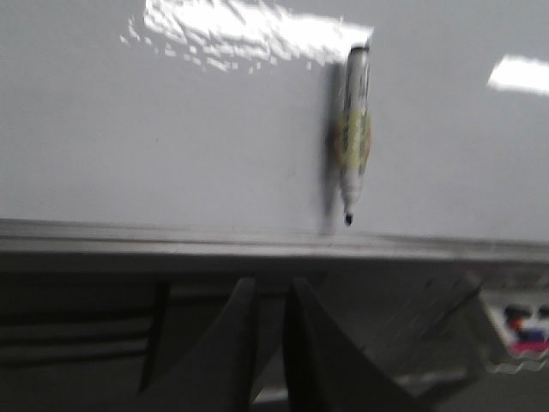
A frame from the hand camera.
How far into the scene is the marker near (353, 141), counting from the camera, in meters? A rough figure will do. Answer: 0.29 m.
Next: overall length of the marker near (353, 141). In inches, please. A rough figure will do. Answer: 5 in.
